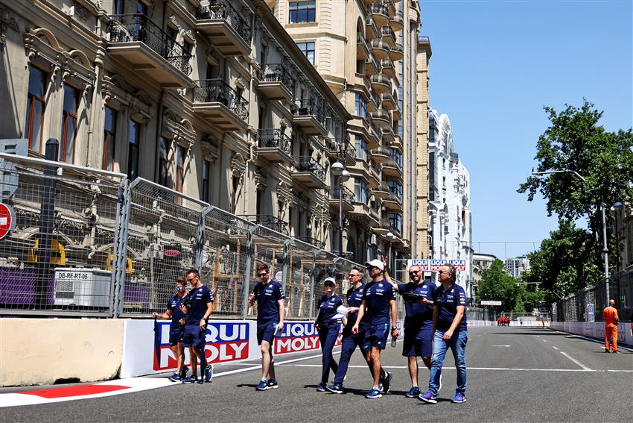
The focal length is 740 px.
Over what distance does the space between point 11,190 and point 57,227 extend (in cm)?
83

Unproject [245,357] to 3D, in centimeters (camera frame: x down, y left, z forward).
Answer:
(335, 163, 1692)

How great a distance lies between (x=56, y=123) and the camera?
63.8 ft

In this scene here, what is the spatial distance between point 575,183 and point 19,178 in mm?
44514

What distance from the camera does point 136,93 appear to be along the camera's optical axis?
2333cm

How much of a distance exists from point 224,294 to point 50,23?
8769mm

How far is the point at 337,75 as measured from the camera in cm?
5184

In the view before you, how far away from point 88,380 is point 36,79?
10.3 m

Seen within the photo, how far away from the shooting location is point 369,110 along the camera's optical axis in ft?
206

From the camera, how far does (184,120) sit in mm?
26688

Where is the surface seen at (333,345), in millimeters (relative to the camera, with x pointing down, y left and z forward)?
(2023, -254, 11195)

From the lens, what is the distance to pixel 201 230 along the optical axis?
14500 mm

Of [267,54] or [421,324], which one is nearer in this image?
[421,324]

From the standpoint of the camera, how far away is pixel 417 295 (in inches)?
397

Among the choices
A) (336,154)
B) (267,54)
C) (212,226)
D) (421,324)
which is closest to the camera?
(421,324)

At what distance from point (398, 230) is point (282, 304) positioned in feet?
197

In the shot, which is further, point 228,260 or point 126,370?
point 228,260

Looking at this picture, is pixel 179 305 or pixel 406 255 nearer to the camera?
pixel 179 305

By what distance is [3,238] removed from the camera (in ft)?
34.1

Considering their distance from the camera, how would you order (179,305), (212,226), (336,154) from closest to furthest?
(179,305)
(212,226)
(336,154)

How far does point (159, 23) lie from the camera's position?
2470 centimetres

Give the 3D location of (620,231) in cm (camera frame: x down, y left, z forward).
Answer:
(194, -2933, 7112)

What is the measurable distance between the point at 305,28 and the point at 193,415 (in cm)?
4512
